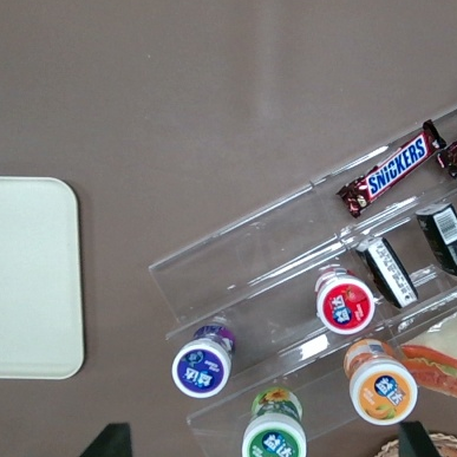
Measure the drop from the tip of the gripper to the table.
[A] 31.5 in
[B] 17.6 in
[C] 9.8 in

B

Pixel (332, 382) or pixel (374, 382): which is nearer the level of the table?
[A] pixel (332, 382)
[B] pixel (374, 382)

A

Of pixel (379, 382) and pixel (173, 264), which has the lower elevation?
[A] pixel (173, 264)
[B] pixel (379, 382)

A

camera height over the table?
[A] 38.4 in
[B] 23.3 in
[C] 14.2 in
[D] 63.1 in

B

